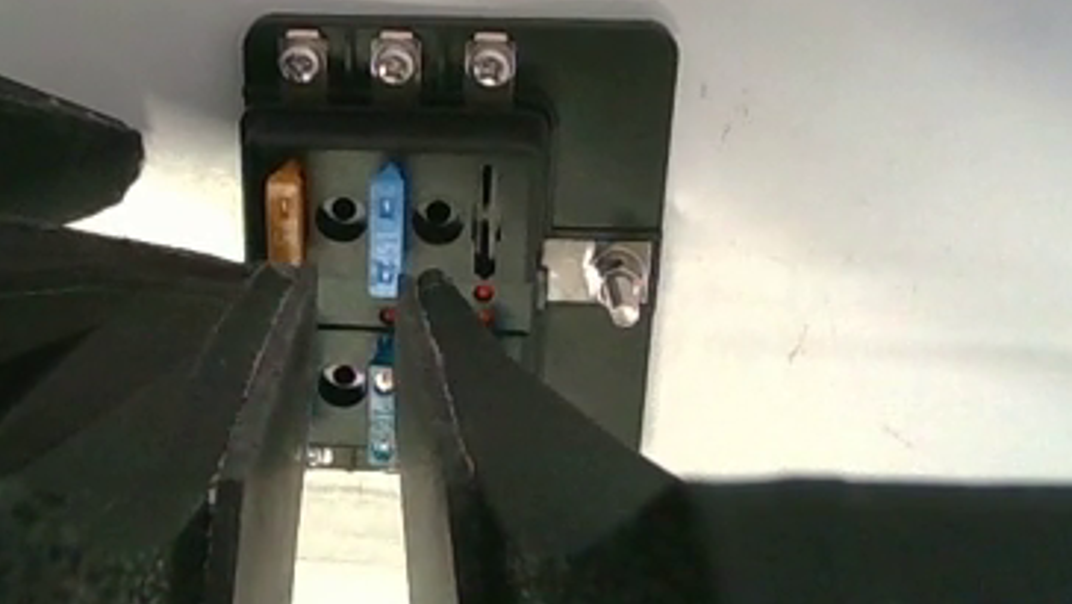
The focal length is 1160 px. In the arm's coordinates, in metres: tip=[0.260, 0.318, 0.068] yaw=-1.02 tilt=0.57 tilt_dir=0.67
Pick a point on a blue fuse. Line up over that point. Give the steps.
Blue fuse: pixel (387, 187)
Going straight down, the gripper lands at: (355, 200)
Error right in the picture ≈ 0.005 m
Error up in the picture ≈ 0.004 m
Picture right, in the arm's axes = (cos(yaw), sin(yaw)) = (cos(-1.02), sin(-1.02)) = (0.523, -0.852)
Picture up, in the arm's axes = (-sin(yaw), cos(yaw)) = (0.852, 0.523)
Move = error right * picture right + error up * picture up = 0.005 * (0.523, -0.852) + 0.004 * (0.852, 0.523) = (0.006, -0.002) m
Target = tip + move = (0.260, 0.318) + (0.006, -0.002) = (0.266, 0.316) m
Distance to move = sqrt(0.006^2 + (-0.002)^2) = 0.006 m
Already lined up (within 0.02 m)? 0.006 < 0.02, so yes
